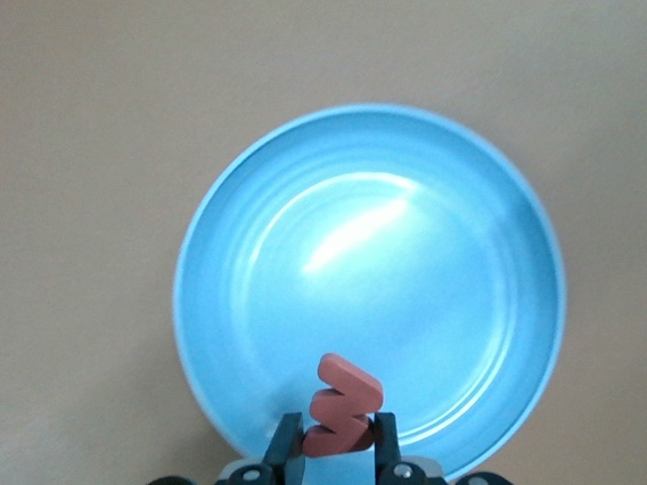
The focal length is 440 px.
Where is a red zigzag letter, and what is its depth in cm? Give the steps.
Position in the image: (343, 401)
Endpoints: (335, 454), (355, 365)
Size in pixels = sqrt((355 - 335)^2 + (454 - 365)^2) = 91 px
True size ≈ 3.2 cm
Depth = focal length * true size / size in pixels = 440 * 3.2 / 91 = 15.5 cm
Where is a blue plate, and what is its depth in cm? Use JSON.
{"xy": [376, 240], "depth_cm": 24.2}
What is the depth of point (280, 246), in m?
0.236
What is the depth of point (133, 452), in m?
0.229
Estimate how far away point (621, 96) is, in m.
0.265
